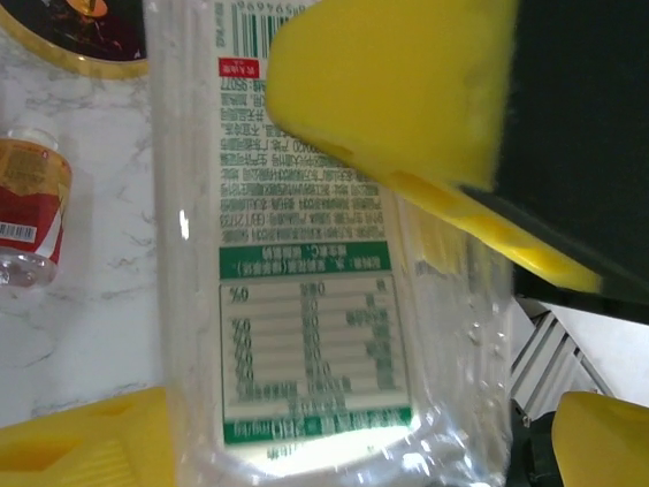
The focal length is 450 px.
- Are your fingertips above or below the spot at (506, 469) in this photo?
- The fingertips appear above the spot at (506, 469) in the photo.
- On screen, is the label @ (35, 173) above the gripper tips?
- Yes.
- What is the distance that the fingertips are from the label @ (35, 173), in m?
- 0.33 m, roughly.
